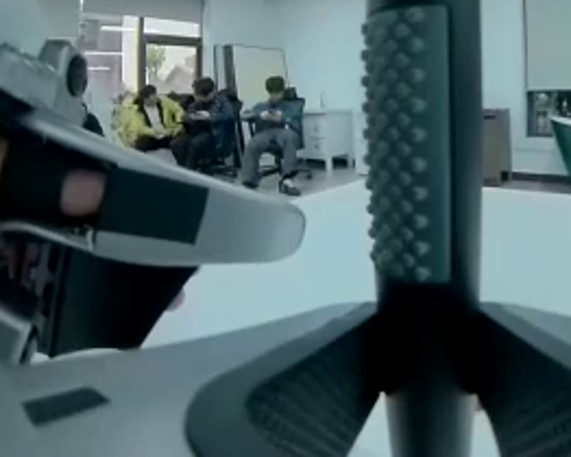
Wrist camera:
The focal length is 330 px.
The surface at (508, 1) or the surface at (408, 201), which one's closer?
surface at (408, 201)
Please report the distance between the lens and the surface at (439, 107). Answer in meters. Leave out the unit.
0.06
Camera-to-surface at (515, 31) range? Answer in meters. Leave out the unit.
2.13
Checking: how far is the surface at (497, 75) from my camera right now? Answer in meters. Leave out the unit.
2.43
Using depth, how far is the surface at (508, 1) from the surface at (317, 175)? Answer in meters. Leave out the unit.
2.82
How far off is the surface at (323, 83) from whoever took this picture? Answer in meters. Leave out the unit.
4.24
